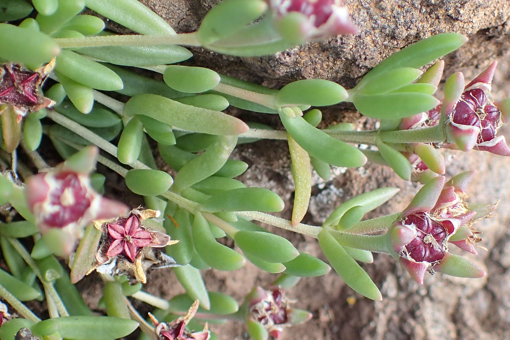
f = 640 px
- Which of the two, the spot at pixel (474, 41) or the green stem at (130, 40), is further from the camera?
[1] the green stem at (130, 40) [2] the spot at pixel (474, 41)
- 2
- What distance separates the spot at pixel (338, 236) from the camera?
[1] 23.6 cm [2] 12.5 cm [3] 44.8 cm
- 2
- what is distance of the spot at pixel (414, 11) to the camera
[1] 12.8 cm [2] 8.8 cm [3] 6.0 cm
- 1
